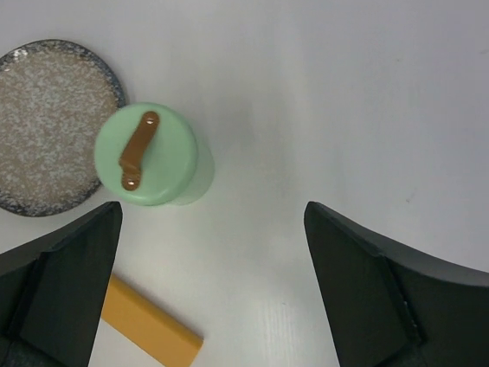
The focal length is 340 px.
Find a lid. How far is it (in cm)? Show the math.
Position in the image: (153, 145)
Endpoints: (94, 154), (196, 154)
Size in the image = 196 - 94 = 102 px
Real size ≈ 10.5 cm
Distance from the camera = focal length * real size / size in the image = 340 * 10.5 / 102 = 35.0 cm
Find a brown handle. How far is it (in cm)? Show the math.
Position in the image: (134, 151)
Endpoints: (124, 188), (148, 111)
Size in the image = sqrt((148 - 124)^2 + (188 - 111)^2) = 81 px
Real size ≈ 8.0 cm
Distance from the camera = focal length * real size / size in the image = 340 * 8.0 / 81 = 33.6 cm
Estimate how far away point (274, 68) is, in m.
0.494
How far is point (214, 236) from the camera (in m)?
0.478
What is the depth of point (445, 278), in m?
0.067
